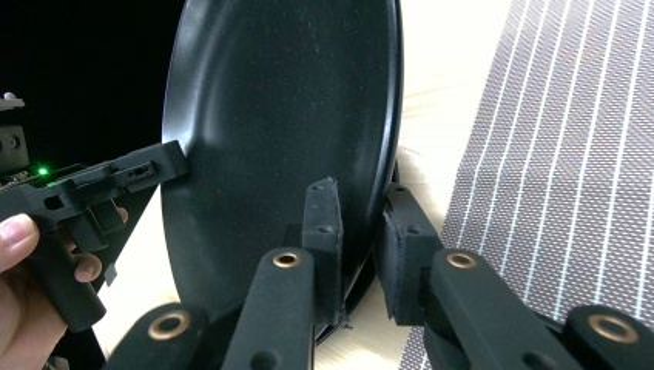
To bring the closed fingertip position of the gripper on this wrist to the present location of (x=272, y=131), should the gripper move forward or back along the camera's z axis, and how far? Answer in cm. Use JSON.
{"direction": "forward", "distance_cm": 7.2}

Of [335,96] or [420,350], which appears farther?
[420,350]

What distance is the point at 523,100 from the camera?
0.672ft

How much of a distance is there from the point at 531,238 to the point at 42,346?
0.311m

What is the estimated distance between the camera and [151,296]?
0.398 metres

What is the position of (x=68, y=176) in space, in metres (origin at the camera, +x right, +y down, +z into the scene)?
(-0.166, -0.005, 0.214)

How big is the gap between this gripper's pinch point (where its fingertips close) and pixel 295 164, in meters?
0.061

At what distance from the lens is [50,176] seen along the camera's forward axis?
0.725 feet

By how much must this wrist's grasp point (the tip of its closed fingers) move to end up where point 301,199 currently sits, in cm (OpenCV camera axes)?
(-2.0, 0.0, 4.4)

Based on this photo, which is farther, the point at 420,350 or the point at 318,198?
the point at 420,350

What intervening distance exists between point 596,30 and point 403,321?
22.1cm

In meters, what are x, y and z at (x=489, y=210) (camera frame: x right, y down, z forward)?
(0.092, 0.015, 0.188)

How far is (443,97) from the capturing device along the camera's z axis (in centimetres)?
24.9

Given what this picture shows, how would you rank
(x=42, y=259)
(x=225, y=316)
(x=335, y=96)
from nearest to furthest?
1. (x=225, y=316)
2. (x=335, y=96)
3. (x=42, y=259)

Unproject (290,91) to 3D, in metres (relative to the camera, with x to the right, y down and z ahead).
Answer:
(-0.018, -0.048, 0.174)

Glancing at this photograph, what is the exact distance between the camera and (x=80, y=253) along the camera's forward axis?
0.239m

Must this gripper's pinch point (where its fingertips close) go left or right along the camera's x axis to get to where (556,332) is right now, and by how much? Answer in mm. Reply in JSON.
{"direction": "right", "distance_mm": 31}

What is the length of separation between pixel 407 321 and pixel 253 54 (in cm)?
17.8

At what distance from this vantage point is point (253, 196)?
18.8cm

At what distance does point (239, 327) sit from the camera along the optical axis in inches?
2.10

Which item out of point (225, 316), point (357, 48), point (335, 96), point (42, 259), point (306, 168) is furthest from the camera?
point (42, 259)

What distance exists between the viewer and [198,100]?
0.792 feet

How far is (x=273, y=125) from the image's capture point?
0.183 m

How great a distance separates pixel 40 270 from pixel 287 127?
195 mm

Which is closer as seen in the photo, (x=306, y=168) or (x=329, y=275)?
(x=329, y=275)

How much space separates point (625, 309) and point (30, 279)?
0.333m
